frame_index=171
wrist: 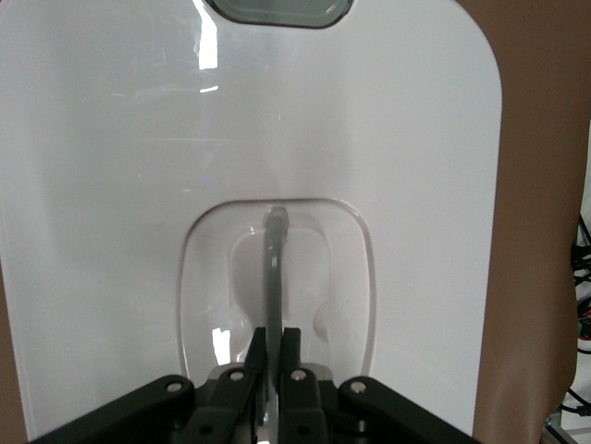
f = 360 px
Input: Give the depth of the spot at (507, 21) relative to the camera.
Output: I'd estimate 40.6 centimeters.
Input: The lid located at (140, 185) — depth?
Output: Estimated at 19.3 centimeters.
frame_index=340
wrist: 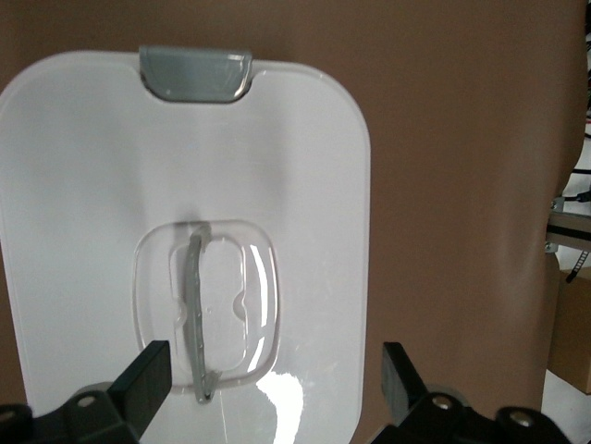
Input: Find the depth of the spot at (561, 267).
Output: 51.6 centimeters.
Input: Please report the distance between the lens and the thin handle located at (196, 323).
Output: Around 24.7 centimeters.
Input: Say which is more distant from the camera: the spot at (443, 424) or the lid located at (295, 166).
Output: That would be the lid located at (295, 166).
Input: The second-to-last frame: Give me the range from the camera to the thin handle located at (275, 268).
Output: 16.1 centimeters.
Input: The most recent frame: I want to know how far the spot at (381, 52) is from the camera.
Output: That's 40.1 centimeters.
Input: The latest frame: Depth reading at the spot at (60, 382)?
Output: That's 23.6 centimeters.
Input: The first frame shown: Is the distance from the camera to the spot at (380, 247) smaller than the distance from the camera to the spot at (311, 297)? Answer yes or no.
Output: no
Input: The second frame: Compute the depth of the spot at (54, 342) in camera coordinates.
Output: That's 23.0 centimeters.
